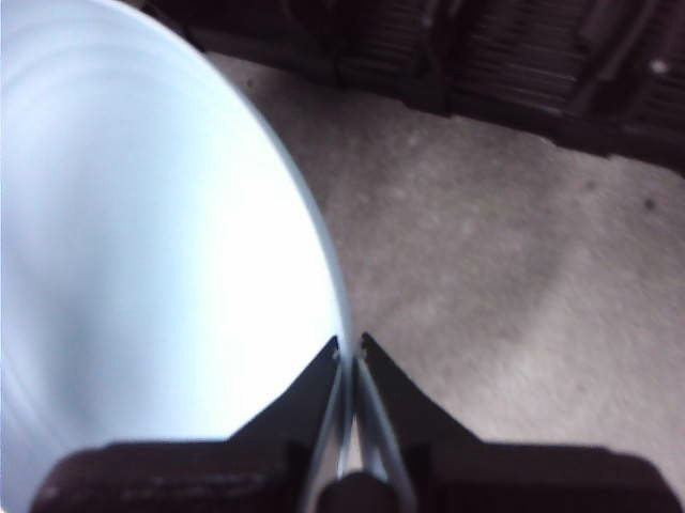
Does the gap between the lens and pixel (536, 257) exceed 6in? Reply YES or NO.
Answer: YES.
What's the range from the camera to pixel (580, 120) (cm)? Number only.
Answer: 19.4
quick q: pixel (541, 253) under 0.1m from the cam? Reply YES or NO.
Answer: NO.
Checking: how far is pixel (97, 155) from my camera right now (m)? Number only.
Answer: 0.174
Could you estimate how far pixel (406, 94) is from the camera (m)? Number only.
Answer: 0.234
